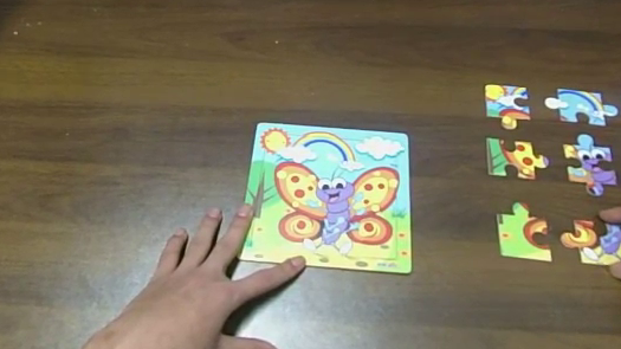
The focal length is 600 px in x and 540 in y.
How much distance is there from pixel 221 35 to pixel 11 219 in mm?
290

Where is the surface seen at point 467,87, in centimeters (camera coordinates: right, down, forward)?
(16.3, -10.0, 61.6)

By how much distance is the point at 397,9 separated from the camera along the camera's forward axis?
67.1 cm

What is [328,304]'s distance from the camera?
51.5 cm

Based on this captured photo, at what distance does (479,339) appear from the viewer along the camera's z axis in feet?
1.666

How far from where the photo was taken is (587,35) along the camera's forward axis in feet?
2.179

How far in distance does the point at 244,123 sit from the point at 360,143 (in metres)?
0.116

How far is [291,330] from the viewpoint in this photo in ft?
1.657

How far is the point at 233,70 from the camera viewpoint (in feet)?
2.025

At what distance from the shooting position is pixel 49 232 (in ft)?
1.755

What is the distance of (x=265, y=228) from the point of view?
540 mm

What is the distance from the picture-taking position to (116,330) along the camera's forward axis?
0.419m

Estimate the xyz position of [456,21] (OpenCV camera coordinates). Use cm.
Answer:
(16.8, -19.4, 66.6)

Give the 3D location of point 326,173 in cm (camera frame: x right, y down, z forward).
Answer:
(1.5, -0.2, 56.8)
